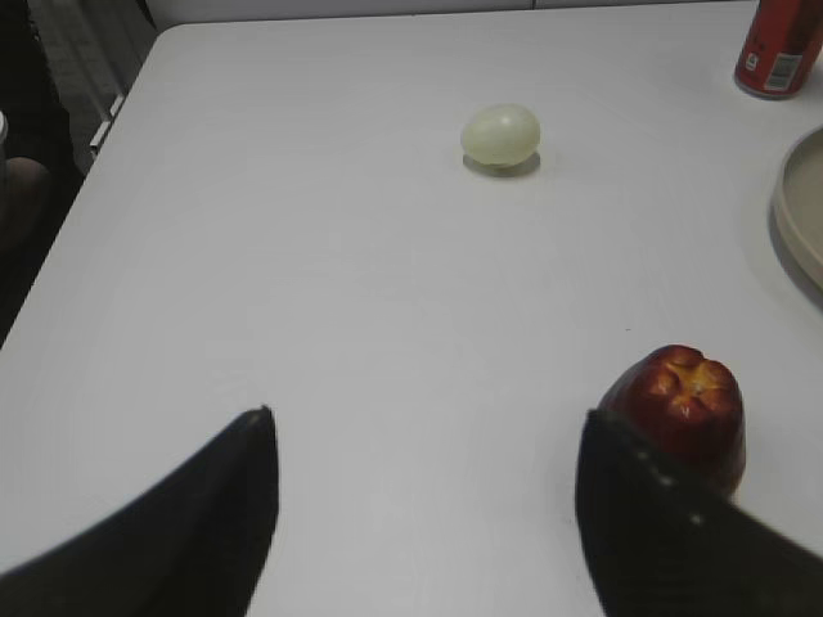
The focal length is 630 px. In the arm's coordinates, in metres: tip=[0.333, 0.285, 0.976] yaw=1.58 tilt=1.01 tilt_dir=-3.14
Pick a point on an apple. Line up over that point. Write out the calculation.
Apple: at (680, 409)
Going straight down, the gripper lands: below the image
Gap right in the image ≈ 0.116 m
Gap up in the image ≈ 0.082 m
Image right, in the arm's axes = (cos(yaw), sin(yaw)) = (cos(1.58), sin(1.58)) = (-0.009, 1.000)
Image up, in the arm's axes = (-sin(yaw), cos(yaw)) = (-1.000, -0.009)
Move = gap right × image right + gap up × image up = 0.116 × (-0.009, 1.000) + 0.082 × (-1.000, -0.009) = (-0.083, 0.115) m
Target = tip + move = (0.333, 0.285) + (-0.083, 0.115) = (0.250, 0.400) m
Length of the move = √((-0.083)² + 0.115²) = 0.142 m
Lined up before moving (within 0.02 m)? 0.142 ≥ 0.02, so no
